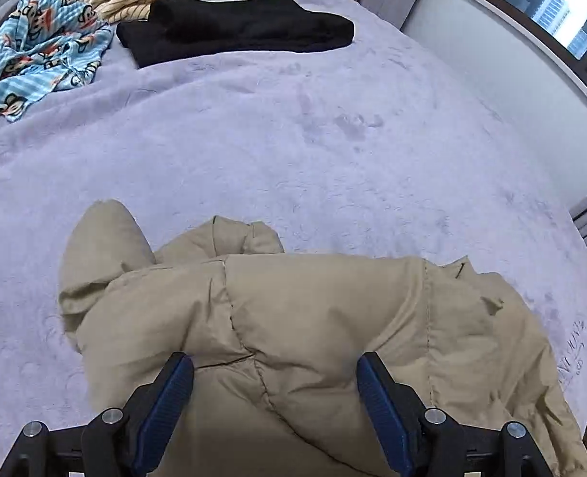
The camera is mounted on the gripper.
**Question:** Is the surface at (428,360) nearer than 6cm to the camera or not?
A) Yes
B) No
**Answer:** B

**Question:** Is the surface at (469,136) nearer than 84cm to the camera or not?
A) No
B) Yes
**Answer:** B

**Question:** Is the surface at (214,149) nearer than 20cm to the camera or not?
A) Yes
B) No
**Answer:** B

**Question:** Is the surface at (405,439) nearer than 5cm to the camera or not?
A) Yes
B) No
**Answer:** B

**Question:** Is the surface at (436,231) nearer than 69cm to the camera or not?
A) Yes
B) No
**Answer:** A

